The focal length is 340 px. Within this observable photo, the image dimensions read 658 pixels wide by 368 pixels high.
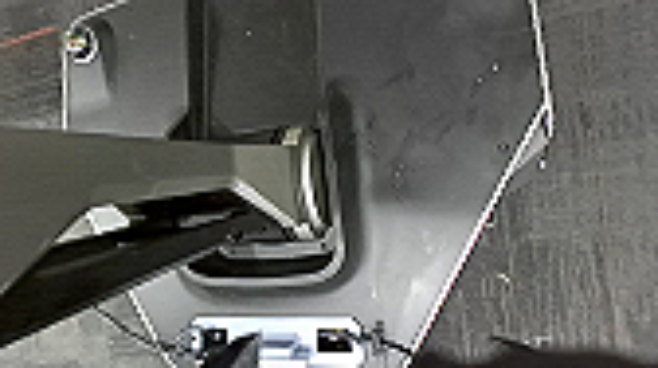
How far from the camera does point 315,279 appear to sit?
1.283ft

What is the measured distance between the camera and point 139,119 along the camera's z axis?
1.653ft

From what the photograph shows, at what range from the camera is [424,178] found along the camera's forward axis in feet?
1.283

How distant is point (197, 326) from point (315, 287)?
17.8cm

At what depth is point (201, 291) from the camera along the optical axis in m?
0.470

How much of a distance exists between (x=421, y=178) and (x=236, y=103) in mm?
278

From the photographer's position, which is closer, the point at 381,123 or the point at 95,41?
the point at 381,123

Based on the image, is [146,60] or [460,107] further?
[146,60]

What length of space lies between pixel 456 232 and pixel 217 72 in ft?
1.303

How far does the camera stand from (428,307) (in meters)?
0.388

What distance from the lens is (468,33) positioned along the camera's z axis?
0.379 metres

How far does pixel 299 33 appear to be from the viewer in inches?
18.67

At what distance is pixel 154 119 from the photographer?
1.628 feet

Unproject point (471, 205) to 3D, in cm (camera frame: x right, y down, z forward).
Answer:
(16.8, 2.0, 37.7)

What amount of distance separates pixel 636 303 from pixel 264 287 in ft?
2.141

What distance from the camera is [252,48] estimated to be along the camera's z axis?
1.623ft

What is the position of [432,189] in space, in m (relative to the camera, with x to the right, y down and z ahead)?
(0.129, 0.003, 0.389)

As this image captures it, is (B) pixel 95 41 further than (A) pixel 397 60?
Yes

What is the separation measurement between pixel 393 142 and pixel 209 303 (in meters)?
0.324

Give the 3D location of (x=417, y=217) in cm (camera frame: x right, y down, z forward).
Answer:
(11.2, 3.5, 39.3)

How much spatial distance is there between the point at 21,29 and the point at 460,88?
1.116 m
